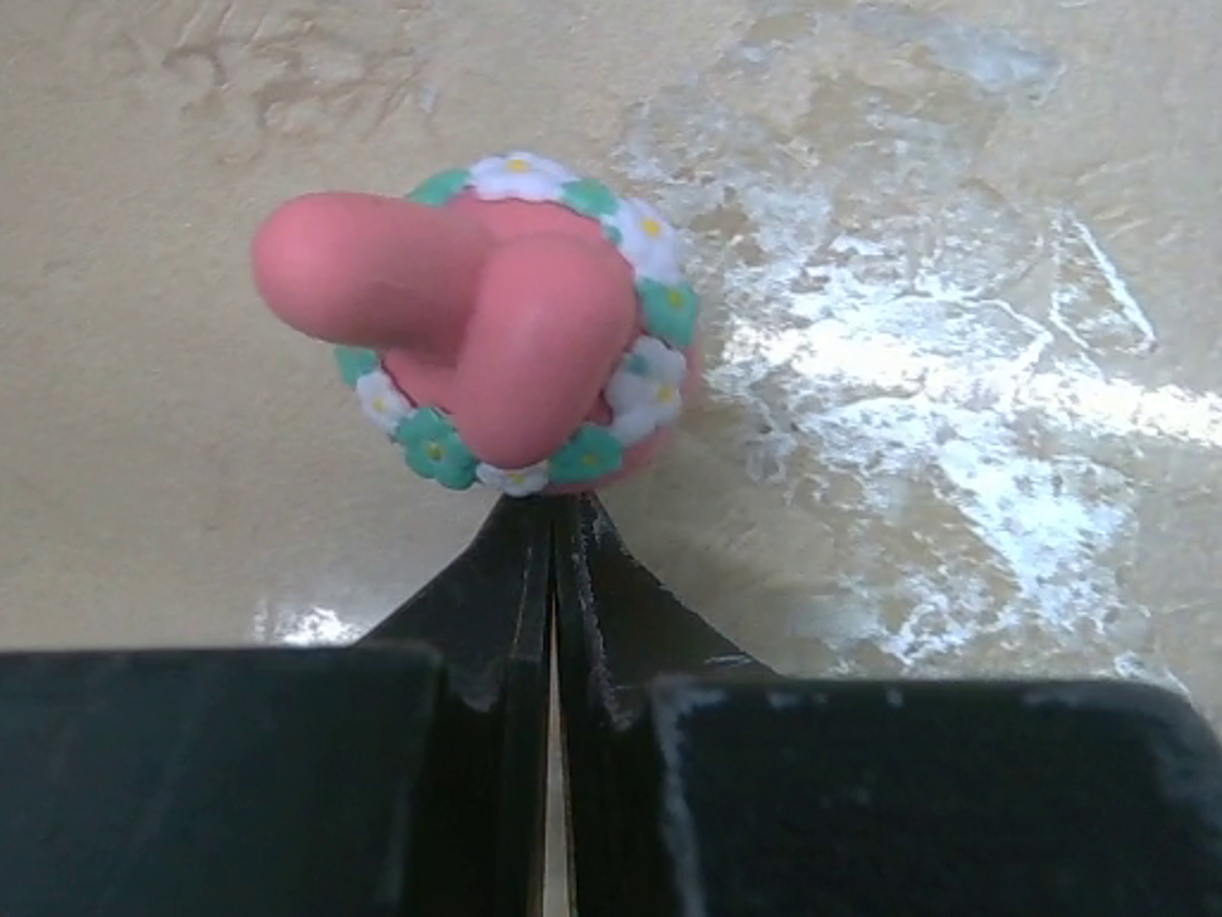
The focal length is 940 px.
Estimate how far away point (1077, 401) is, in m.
0.140
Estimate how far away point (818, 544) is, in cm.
14.6
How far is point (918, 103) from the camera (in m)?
0.148
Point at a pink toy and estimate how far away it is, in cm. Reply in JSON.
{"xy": [508, 308], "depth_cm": 9.1}
